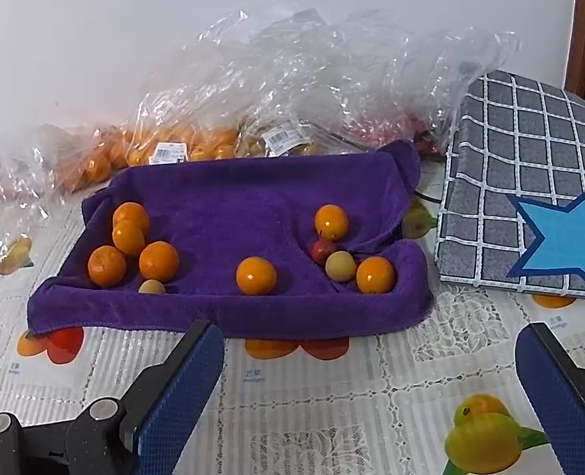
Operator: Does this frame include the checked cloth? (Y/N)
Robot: Y
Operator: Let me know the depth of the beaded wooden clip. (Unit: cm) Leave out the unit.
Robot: not found
